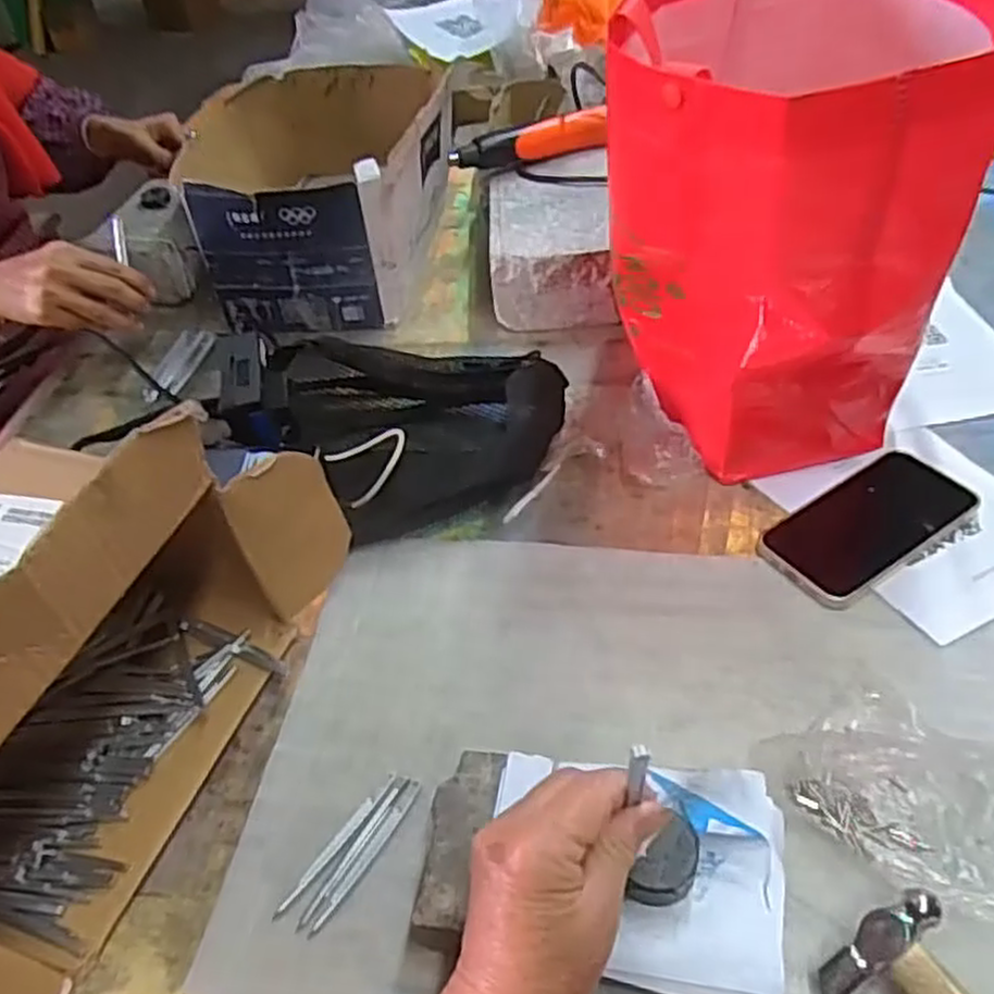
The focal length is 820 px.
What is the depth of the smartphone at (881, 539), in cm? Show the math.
Edges: (789, 579), (949, 476)
Physical span parallel to the image plane: about 13.2 cm
Span in pixels = sqrt((949 - 789)^2 + (579 - 476)^2) = 190 px
Distance from the camera = focal length * physical span / span in pixels = 820 * 13.2 / 190 = 57.0 cm
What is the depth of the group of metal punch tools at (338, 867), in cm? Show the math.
Edges: (416, 780), (297, 930)
Physical span parallel to the image plane: about 10.5 cm
Span in pixels = sqrt((416 - 297)^2 + (930 - 780)^2) = 191 px
Distance from the camera = focal length * physical span / span in pixels = 820 * 10.5 / 191 = 45.1 cm
